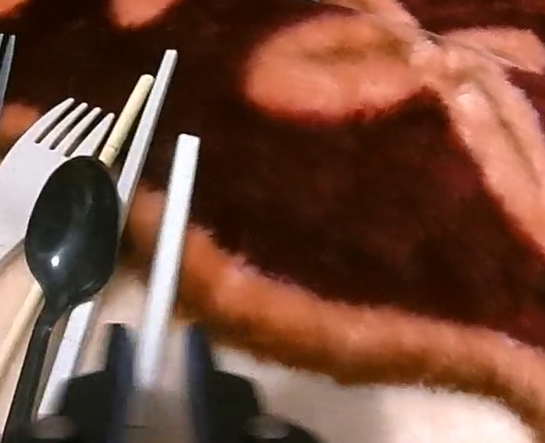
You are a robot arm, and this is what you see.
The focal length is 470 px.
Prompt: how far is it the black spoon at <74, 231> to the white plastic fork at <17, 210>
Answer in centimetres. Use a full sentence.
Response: A straight line from the black spoon at <74, 231> to the white plastic fork at <17, 210> would be 3.1 cm long.

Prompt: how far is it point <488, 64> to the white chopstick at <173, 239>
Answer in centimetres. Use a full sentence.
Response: A straight line from point <488, 64> to the white chopstick at <173, 239> would be 14.9 cm long.

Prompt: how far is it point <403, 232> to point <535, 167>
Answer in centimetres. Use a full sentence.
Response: A straight line from point <403, 232> to point <535, 167> would be 6.9 cm long.

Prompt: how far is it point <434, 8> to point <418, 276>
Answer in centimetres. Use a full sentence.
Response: A straight line from point <434, 8> to point <418, 276> would be 14.6 cm long.

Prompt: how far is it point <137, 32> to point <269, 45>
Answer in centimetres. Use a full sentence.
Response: A straight line from point <137, 32> to point <269, 45> would be 5.1 cm long.

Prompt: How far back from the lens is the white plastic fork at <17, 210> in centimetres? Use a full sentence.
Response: By my estimate, the white plastic fork at <17, 210> is 12.8 cm from the camera.

